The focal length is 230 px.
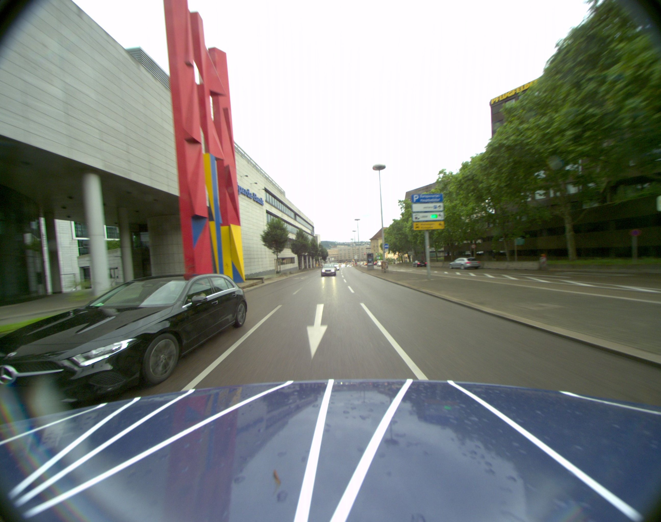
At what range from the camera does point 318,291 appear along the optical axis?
13131 mm

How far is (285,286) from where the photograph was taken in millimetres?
16745

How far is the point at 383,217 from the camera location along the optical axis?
84.2 feet

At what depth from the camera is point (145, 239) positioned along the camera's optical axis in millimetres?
29630

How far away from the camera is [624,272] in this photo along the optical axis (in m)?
15.4

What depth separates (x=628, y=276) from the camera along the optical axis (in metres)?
13.3

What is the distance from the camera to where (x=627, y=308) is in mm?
5529

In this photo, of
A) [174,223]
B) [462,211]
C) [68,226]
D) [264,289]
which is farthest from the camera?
[68,226]

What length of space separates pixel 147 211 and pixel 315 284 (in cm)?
1833

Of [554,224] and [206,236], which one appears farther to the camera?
[554,224]

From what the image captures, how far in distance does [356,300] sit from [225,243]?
428 inches

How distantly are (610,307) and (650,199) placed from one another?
25.0 m

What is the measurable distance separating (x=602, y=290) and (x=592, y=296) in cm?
217

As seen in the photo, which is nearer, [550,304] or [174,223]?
[550,304]

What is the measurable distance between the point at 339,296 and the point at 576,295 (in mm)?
8707

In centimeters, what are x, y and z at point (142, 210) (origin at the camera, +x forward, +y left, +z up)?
(2164, 1769, 496)

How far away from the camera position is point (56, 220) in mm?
21394

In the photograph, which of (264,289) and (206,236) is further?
(264,289)

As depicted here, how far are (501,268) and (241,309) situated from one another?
2917cm

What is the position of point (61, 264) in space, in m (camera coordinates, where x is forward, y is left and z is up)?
(21.47, 24.99, -0.09)

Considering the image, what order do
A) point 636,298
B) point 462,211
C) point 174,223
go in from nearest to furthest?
point 636,298 < point 174,223 < point 462,211

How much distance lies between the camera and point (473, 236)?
3508 centimetres

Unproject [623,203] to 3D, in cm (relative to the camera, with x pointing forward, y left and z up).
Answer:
(2129, -2675, 555)
